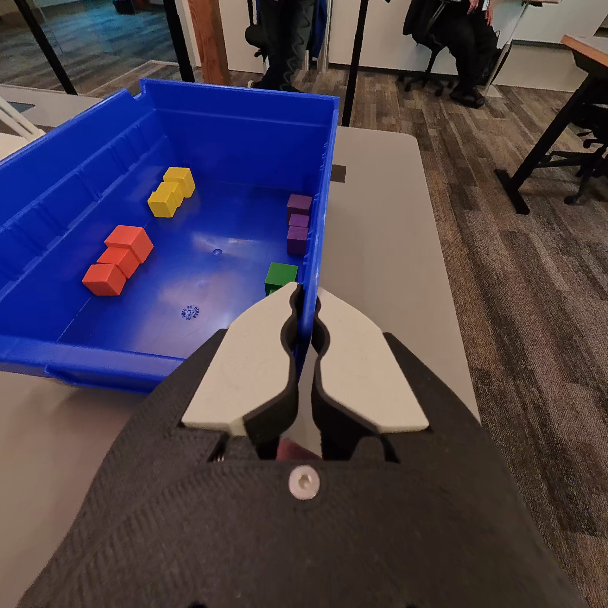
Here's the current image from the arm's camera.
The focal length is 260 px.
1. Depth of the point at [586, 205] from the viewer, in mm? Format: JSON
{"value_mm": 1838}
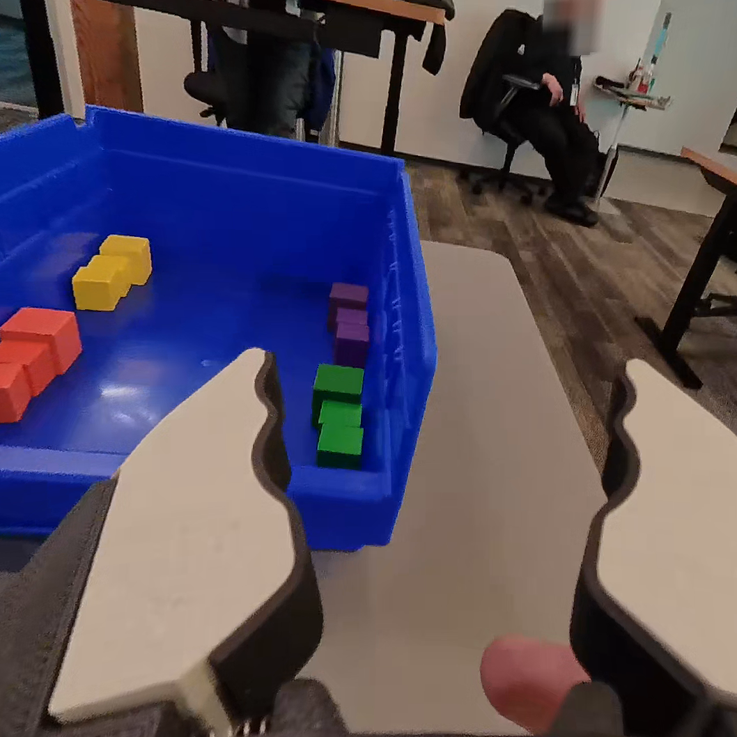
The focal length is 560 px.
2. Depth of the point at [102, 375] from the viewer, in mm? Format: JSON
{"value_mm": 327}
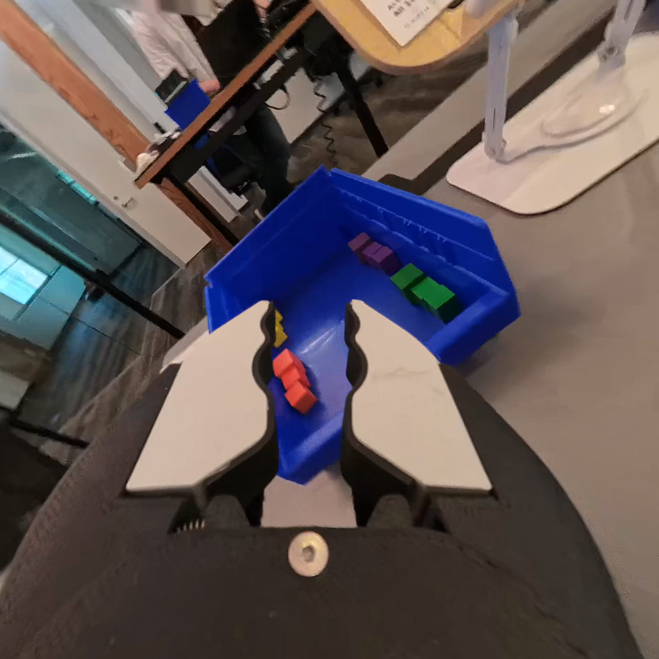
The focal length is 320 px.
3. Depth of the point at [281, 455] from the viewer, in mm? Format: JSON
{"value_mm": 241}
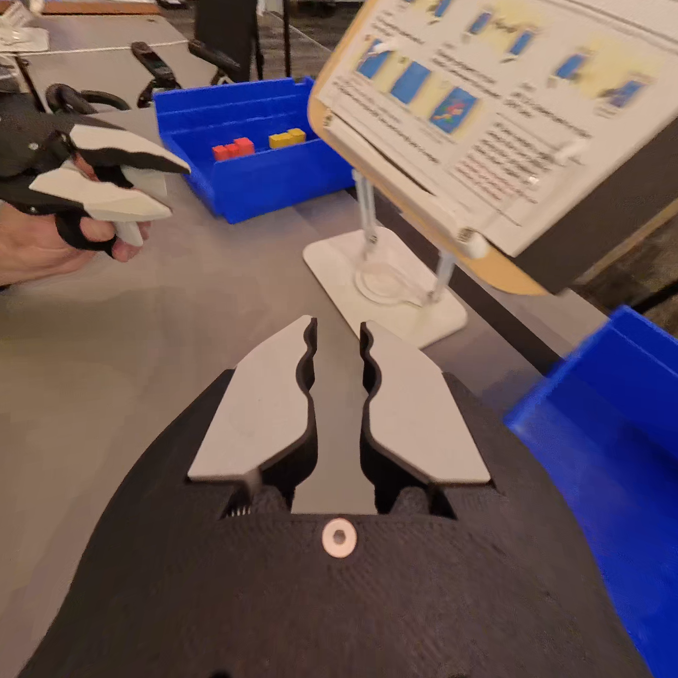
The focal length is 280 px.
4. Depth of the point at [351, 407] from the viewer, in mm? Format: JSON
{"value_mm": 317}
